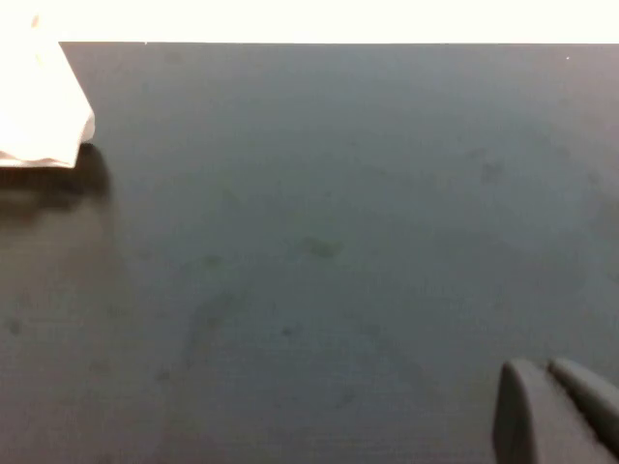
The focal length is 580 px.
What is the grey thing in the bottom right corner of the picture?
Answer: probably the gripper's fingers
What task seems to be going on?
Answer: possibly wiping or handling a cloth, but it's unclear
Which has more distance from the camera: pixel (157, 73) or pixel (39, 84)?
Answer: It would be pixel (157, 73).
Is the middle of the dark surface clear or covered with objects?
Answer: clear of objects
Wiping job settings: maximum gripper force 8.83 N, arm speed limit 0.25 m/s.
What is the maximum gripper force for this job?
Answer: 8.83 N
